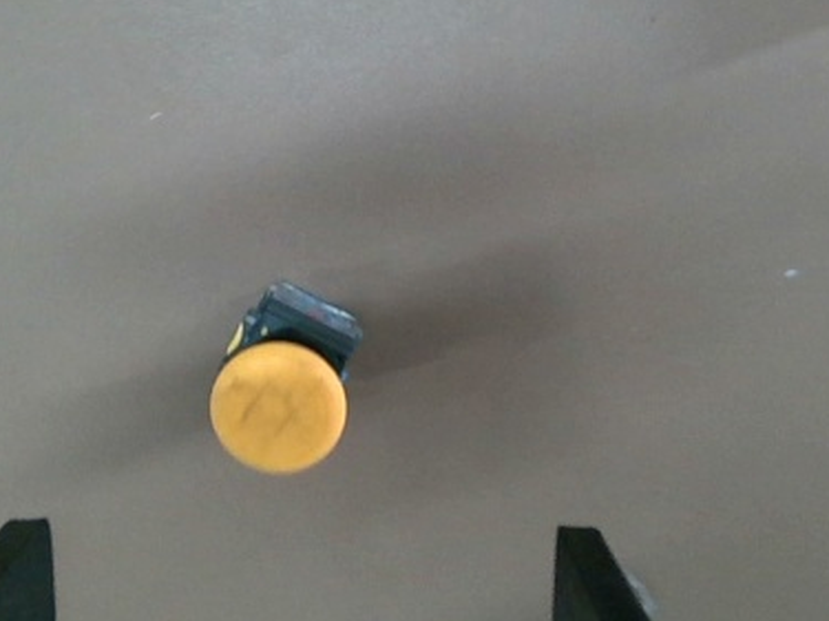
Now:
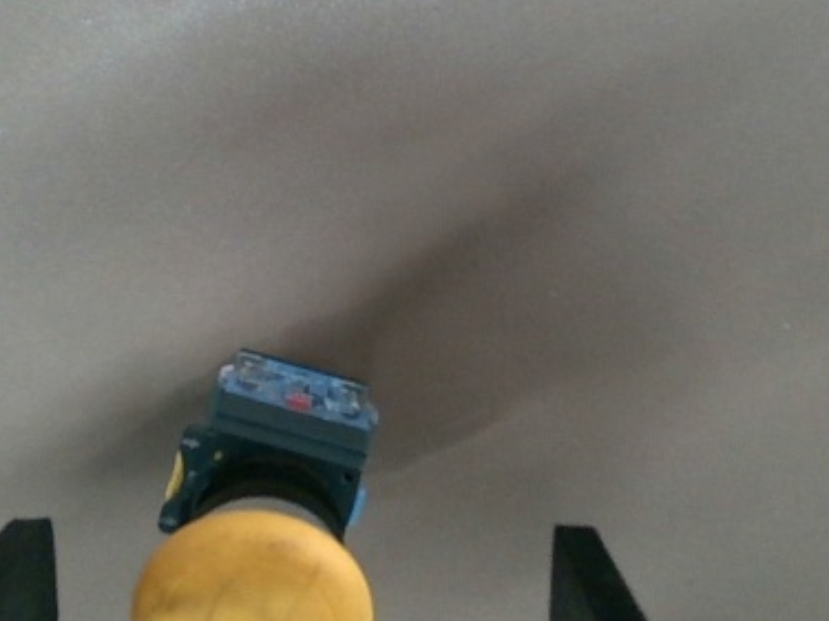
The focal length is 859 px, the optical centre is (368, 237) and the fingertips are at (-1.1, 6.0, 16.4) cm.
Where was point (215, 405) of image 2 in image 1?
[264, 303]
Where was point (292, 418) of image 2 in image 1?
[311, 322]
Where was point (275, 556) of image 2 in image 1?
[299, 369]
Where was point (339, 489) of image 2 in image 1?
[335, 361]
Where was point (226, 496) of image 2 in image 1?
[272, 342]
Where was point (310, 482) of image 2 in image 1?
[319, 350]
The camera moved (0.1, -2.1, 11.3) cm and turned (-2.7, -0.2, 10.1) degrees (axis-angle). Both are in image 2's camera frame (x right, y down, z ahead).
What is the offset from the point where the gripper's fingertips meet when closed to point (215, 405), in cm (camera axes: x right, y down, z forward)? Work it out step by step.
Same point in image 1: (264, 303)
Lens distortion: small
Corrected for the turn = (264, 303) rotated by (2.7, 0.2, -10.1) degrees = (277, 279)
Shift in y = 279 − 405 = -126 px
Pixels from centre = 279 − 237 = 42 px
Depth = (focal length × move down − pixels from centre × move ahead) ÷ shift = (859 × (-2.1) − 42 × 11.3) ÷ (-126) = (-1803.9 − 474.6) ÷ (-126) = -2278.5 ÷ (-126) = 18.1 cm
Right of the camera = (x − centre x) × depth ÷ focal length = (215 − 368) × 18.1 ÷ 859 = -3.2 cm
Down from the camera = (y − centre y) × depth ÷ focal length = (405 − 237) × 18.1 ÷ 859 = 3.5 cm
From the fingertips = (right, down, depth) − fingertips = (-3.2, 3.5, 18.1) − (-1.1, 6.0, 16.4) = (-2.1, -2.5, 1.7) cm
Between the fingers? no
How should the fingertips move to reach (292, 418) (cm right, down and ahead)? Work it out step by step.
Same point in image 1: (311, 322)
Lens distortion: small
Corrected for the turn = (311, 322) rotated by (2.7, 0.2, -10.1) degrees = (326, 290)
Shift in y = 290 − 418 = -128 px
Pixels from centre = 290 − 237 = 53 px
Depth = (focal length × move down − pixels from centre × move ahead) ÷ shift = (859 × (-2.1) − 53 × 11.3) ÷ (-128) = (-1803.9 − 598.9) ÷ (-128) = -2402.8 ÷ (-128) = 18.8 cm
Right of the camera = (x − centre x) × depth ÷ focal length = (292 − 368) × 18.8 ÷ 859 = -1.7 cm
Down from the camera = (y − centre y) × depth ÷ focal length = (418 − 237) × 18.8 ÷ 859 = 4.0 cm
From the fingertips = (right, down, depth) − fingertips = (-1.7, 4.0, 18.8) − (-1.1, 6.0, 16.4) = (-0.6, -2.0, 2.4) cm
Between the fingers? no
